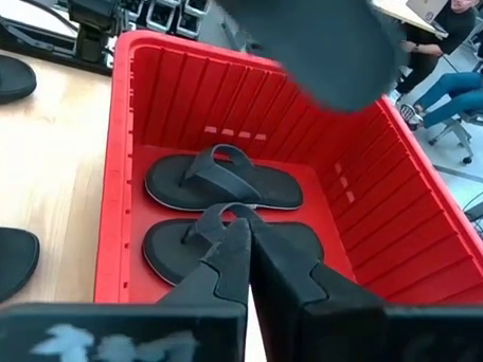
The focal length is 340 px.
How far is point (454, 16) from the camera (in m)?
2.719
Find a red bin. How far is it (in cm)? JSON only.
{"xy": [203, 95], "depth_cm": 53.2}
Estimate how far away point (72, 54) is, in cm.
65.4
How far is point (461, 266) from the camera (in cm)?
40.5
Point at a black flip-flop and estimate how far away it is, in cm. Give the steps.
Location: (194, 182)
Edges: (223, 144), (224, 202)
Apparent span = √((224 − 223)² + (202 − 144)²) = 58 px
Actual span ≈ 10.1 cm
Distance from the camera = focal length × actual span / apparent span = 340 × 10.1 / 58 = 59.2 cm
